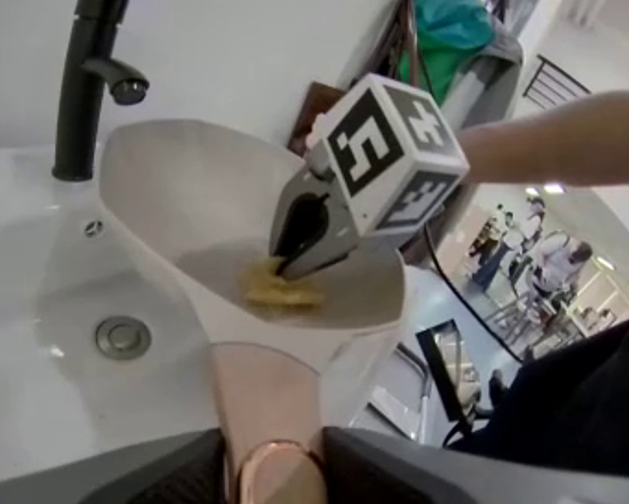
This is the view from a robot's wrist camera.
(1) closer to camera: the spot at 434,161 or the drain at 122,336?
Solution: The spot at 434,161
(2) What's the distance from my viewpoint to the spot at 294,137 (cm)?
Solution: Around 62.2 cm
(3) distance from camera to the spot at 48,362 (cm)?
Solution: Around 17.4 cm
